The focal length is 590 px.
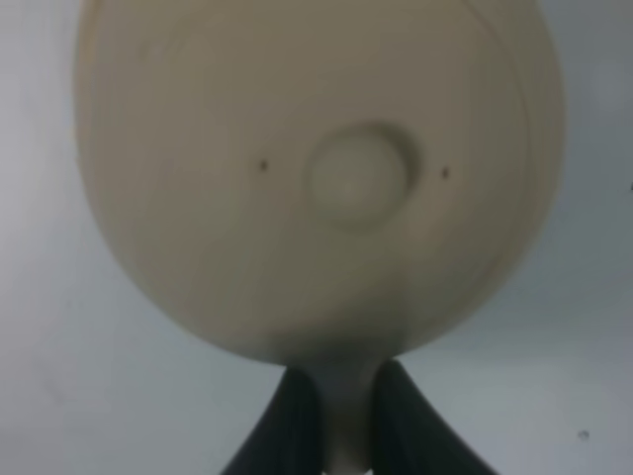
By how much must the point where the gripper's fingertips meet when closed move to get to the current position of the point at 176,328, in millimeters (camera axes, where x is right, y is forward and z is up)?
(-45, 57, 5)

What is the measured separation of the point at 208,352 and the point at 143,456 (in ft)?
0.126

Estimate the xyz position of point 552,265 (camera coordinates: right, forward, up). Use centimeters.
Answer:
(7.3, 18.4, -0.7)

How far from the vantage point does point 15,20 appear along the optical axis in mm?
156

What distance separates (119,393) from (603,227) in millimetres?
154

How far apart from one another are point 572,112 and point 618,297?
2.36 inches

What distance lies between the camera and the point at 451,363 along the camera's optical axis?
0.187 metres

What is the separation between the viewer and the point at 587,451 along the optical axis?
0.197 m

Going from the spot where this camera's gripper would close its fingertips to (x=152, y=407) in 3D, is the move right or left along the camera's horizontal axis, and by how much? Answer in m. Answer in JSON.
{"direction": "left", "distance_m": 0.053}

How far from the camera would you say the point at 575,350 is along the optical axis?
19.0cm

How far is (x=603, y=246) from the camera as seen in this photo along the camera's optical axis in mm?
184

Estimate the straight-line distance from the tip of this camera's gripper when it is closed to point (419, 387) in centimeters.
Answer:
7.6

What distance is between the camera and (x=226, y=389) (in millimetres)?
182

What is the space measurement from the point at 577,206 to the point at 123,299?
137 mm

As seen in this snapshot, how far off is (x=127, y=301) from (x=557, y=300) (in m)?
0.130

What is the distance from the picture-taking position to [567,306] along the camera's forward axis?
18.7 cm

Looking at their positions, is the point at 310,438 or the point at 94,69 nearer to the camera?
the point at 310,438

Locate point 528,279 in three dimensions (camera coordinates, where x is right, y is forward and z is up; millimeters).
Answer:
(66, 184, -12)

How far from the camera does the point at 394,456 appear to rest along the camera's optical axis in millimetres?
91

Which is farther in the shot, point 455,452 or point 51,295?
point 51,295

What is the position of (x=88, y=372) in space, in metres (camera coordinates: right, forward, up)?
(-0.067, 0.177, -0.039)

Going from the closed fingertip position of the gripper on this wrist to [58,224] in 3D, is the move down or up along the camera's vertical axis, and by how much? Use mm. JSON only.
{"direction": "up", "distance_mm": 36}

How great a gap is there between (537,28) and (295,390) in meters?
0.123

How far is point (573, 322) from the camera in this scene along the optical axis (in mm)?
188

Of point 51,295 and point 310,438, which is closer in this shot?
point 310,438
